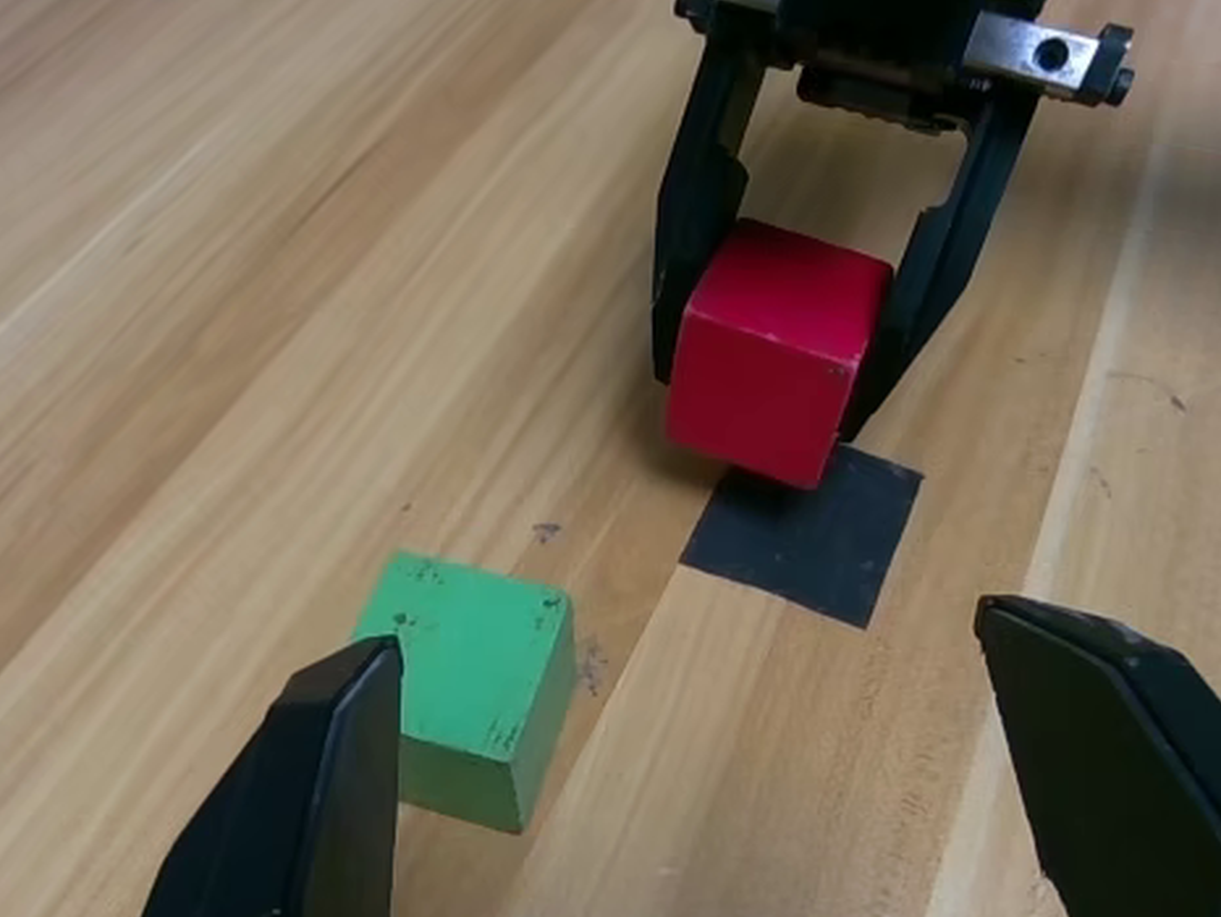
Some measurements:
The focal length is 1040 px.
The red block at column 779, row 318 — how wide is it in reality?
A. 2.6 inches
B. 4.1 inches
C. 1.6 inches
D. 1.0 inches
C.
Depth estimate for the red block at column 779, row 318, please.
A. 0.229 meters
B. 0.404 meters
A.
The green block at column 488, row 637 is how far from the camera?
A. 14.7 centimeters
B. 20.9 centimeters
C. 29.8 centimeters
B.
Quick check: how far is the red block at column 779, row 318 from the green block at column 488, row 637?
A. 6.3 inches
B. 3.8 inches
B.
